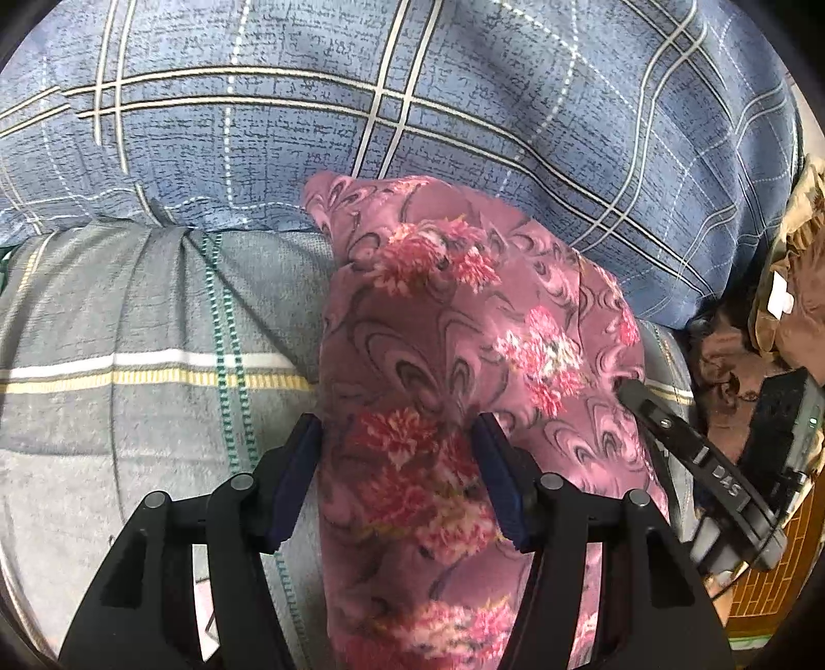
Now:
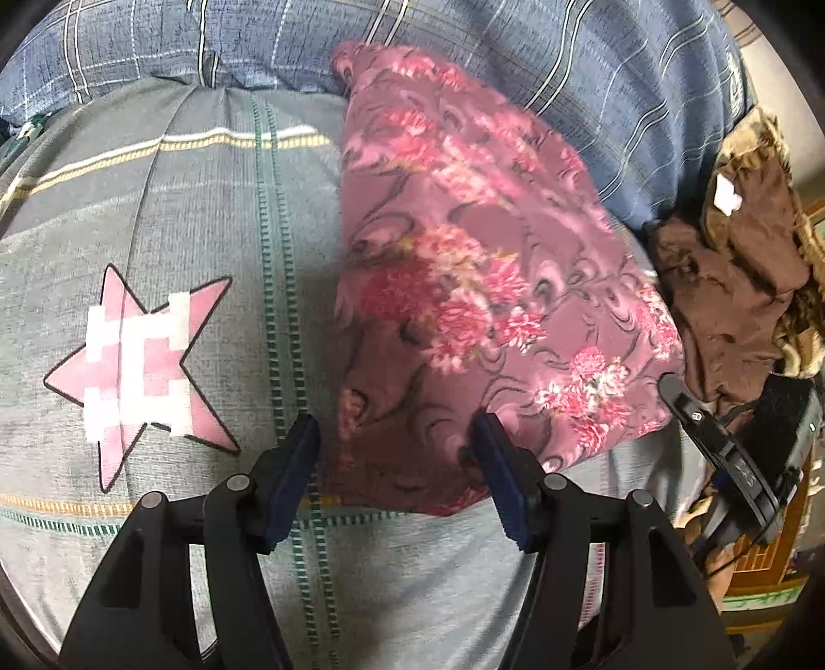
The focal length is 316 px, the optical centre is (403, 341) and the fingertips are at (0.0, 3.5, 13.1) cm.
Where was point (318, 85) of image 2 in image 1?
[300, 221]
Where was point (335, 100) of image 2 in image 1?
[321, 241]
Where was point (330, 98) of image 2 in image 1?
[317, 238]
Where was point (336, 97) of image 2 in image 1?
[322, 237]
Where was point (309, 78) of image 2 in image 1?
[286, 213]
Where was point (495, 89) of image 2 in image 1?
[537, 219]
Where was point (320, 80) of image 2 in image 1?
[301, 215]
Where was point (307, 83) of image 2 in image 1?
[286, 219]
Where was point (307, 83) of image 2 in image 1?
[285, 220]
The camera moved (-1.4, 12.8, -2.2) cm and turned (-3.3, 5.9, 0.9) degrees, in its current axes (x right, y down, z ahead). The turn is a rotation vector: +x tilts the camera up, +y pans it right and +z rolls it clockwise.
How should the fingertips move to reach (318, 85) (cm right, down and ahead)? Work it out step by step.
In image 1: (300, 221)
Lens distortion: too large to triangulate
Estimated depth ~ 18.7 cm
Right of the camera ~ -6.9 cm
Down from the camera ~ -20.8 cm
Offset = (right, down, depth) - fingertips = (-6.9, -20.8, 18.7) - (0.0, 3.5, 13.1) = (-6.9, -24.3, 5.6) cm
Between the fingers? no
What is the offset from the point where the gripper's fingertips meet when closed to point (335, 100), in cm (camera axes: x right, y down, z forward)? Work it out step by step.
In image 1: (321, 241)
Lens distortion: too large to triangulate
Estimated depth ~ 19.8 cm
Right of the camera ~ -5.5 cm
Down from the camera ~ -19.7 cm
Offset = (right, down, depth) - fingertips = (-5.5, -19.7, 19.8) - (0.0, 3.5, 13.1) = (-5.5, -23.2, 6.7) cm
Between the fingers? no
